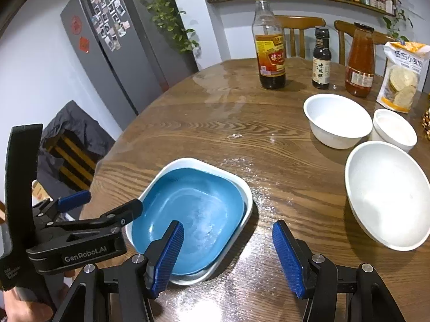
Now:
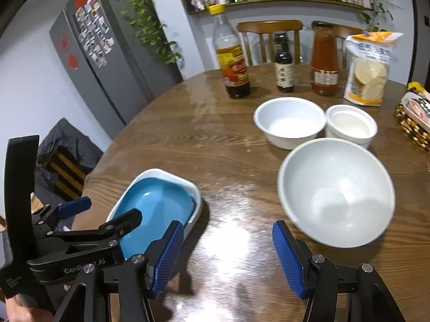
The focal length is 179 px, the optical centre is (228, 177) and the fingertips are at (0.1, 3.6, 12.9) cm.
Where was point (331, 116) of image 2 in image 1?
[378, 120]
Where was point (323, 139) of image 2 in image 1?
[376, 142]
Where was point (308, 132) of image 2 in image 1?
[359, 133]
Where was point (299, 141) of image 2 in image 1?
[352, 141]
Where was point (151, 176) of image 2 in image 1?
[185, 166]
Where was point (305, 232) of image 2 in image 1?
[368, 232]
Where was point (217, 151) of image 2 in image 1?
[258, 143]
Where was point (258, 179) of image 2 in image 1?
[308, 177]
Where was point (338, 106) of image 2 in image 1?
[383, 110]
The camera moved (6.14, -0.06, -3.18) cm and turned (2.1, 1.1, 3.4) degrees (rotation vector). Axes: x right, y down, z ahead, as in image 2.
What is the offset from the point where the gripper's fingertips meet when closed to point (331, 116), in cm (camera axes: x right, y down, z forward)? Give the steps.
Match in image 1: (378, 120)
Lens distortion: too large to triangulate
Depth by eye ≈ 23.6 cm
Right of the camera ≈ 16.1 cm
Down from the camera ≈ -9.5 cm
From the fingertips = (right, down, depth) - fingertips = (16.1, -9.5, 23.6) - (0.1, 3.6, 12.9) = (16.0, -13.1, 10.7) cm
If I closed now, would that point be between the fingertips? no
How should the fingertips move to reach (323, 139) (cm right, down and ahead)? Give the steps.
Match in image 1: (376, 142)
Lens distortion: too large to triangulate
Depth by eye ≈ 20.5 cm
Right of the camera ≈ 12.3 cm
Down from the camera ≈ -4.9 cm
From the fingertips = (right, down, depth) - fingertips = (12.3, -4.9, 20.5) - (0.1, 3.6, 12.9) = (12.2, -8.5, 7.6) cm
If I closed now, would that point be between the fingertips? no
